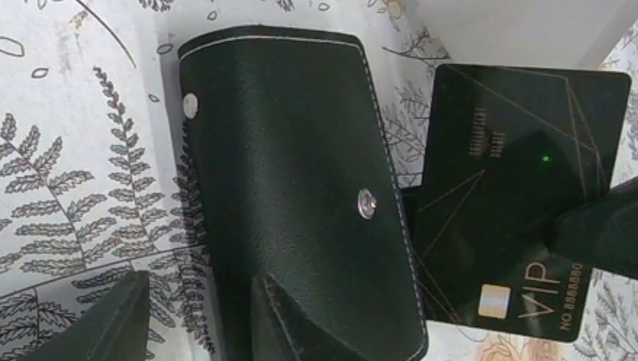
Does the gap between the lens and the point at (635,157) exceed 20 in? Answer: No
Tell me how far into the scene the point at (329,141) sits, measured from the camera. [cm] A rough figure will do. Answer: 18 cm
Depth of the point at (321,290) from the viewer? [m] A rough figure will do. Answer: 0.17 m
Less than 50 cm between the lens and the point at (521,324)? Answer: Yes
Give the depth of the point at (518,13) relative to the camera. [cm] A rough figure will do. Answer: 24 cm
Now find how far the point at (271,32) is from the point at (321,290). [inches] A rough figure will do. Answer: 3 in
